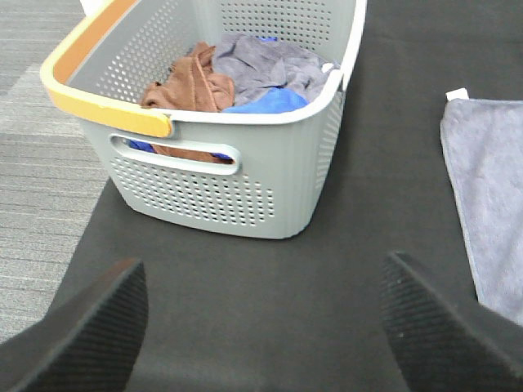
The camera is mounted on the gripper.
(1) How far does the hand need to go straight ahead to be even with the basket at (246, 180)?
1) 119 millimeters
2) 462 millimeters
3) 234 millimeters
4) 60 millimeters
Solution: 3
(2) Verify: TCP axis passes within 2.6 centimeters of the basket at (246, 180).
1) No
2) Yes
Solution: 1
